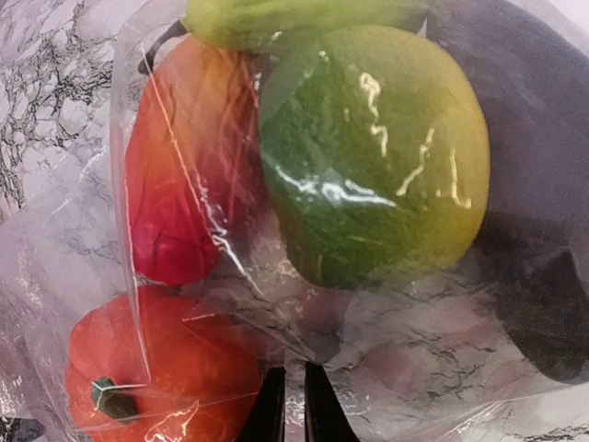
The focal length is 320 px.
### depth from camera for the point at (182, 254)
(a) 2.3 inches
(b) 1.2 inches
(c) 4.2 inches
(c)

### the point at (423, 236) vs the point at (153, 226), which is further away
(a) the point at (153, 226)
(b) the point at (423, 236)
(a)

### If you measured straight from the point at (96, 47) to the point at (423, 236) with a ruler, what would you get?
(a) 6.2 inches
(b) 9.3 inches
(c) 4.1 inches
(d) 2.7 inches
(b)

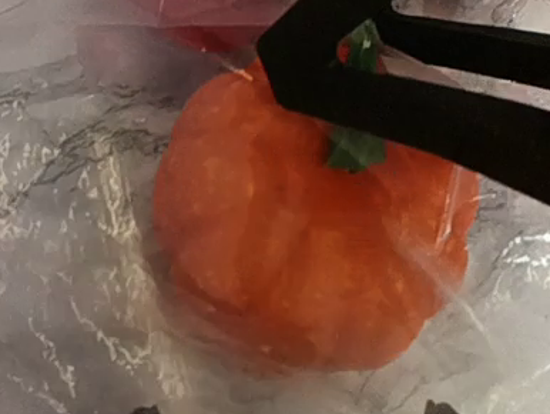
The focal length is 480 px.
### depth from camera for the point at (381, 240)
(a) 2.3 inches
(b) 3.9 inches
(b)

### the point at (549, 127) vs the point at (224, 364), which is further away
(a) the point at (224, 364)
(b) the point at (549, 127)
(a)

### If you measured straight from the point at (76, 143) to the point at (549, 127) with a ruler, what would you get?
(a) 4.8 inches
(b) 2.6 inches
(a)

